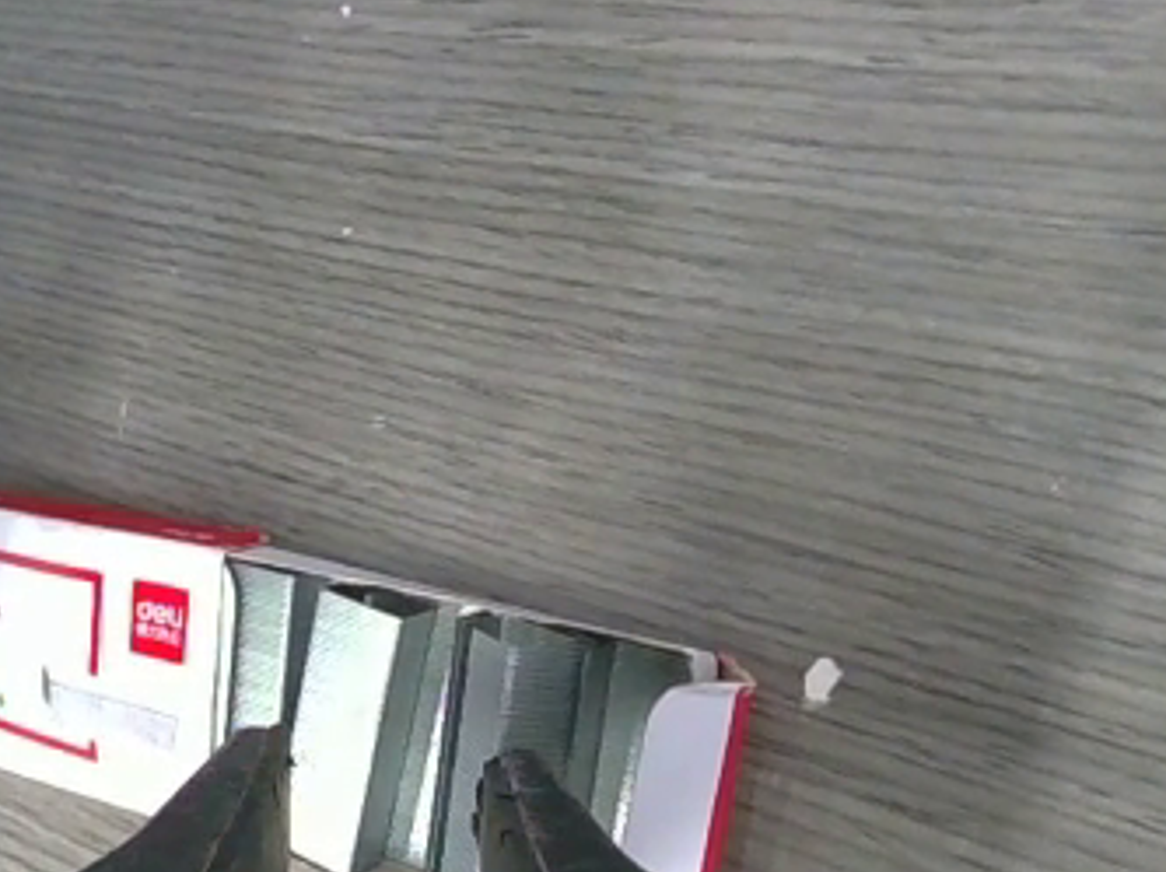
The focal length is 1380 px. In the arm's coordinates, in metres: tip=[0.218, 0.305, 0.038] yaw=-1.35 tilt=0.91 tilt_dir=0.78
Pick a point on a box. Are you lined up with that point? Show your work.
Box: pixel (106, 642)
Going straight down, the gripper lands at: (449, 747)
Offset right in the image ≈ -0.051 m
Offset up in the image ≈ 0.008 m
Image right, in the arm's axes = (cos(yaw), sin(yaw)) = (cos(-1.35), sin(-1.35)) = (0.219, -0.976)
Image up, in the arm's axes = (-sin(yaw), cos(yaw)) = (0.976, 0.219)
Move = offset right · image right + offset up · image up = -0.051 · (0.219, -0.976) + 0.008 · (0.976, 0.219) = (-0.003, 0.052) m
Target = tip + move = (0.218, 0.305) + (-0.003, 0.052) = (0.215, 0.357) m
Distance to move = √((-0.003)² + 0.052²) = 0.052 m
Lined up (within 0.02 m)? 0.052 ≥ 0.02, so no
